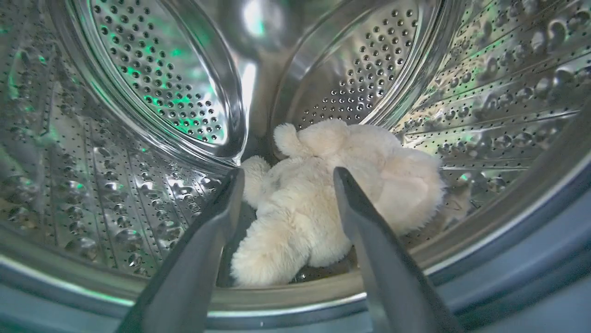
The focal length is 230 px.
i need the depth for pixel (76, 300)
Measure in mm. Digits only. 117
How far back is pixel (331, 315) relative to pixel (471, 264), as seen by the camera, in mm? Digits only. 22
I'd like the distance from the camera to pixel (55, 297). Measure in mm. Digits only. 112
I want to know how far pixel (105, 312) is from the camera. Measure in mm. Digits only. 123
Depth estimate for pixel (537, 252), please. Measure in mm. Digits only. 96
